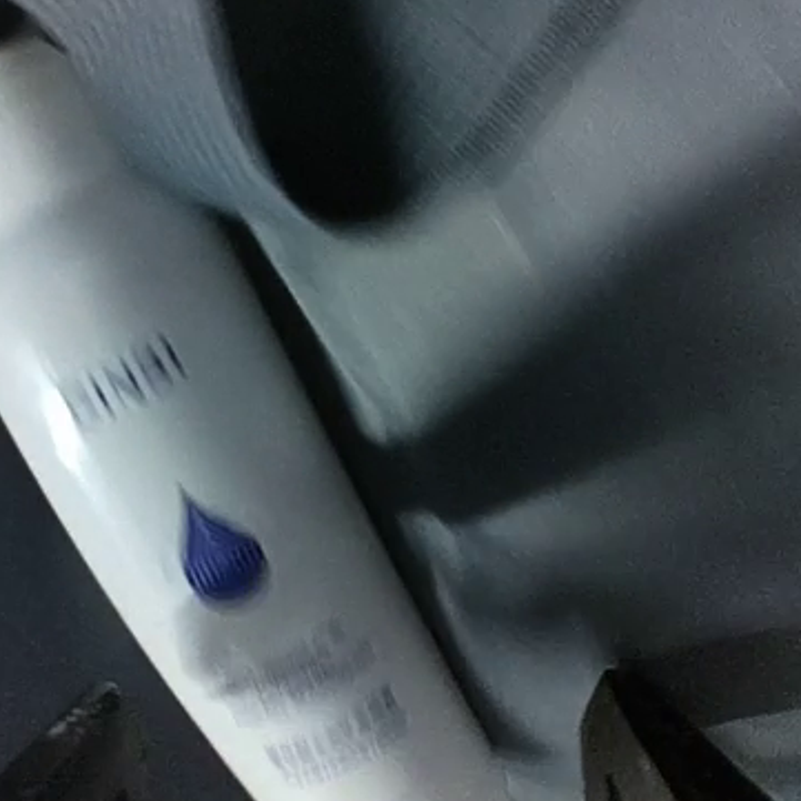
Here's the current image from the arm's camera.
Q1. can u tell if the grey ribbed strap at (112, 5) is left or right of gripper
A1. left

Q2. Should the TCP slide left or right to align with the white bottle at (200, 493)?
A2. left

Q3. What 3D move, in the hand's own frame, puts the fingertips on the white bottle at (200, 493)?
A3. 2.2 cm left; 2.6 cm up; 1.7 cm forward.

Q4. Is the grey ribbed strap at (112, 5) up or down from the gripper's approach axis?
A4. Up.

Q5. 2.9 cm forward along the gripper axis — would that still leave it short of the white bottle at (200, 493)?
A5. No.

